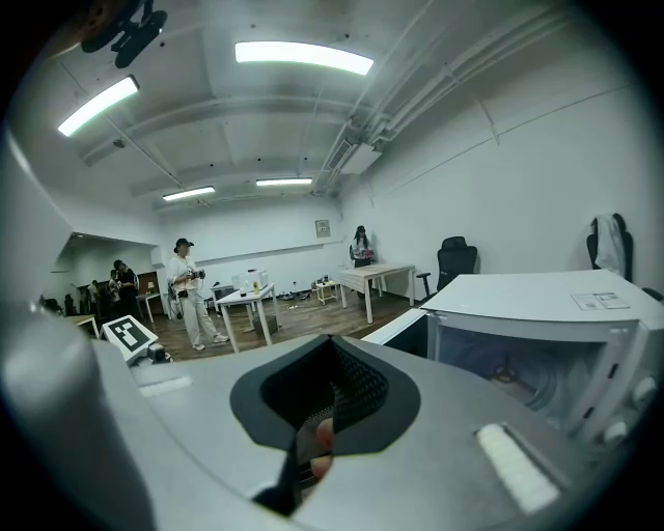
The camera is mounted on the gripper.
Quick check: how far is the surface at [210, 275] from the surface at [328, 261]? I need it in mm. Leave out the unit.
3561
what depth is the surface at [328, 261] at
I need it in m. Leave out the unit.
4.94
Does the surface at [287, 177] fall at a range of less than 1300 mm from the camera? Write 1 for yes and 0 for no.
0
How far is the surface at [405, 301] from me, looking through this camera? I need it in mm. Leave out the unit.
2768
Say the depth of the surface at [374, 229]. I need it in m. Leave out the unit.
3.54
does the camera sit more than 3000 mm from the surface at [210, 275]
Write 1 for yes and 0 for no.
1
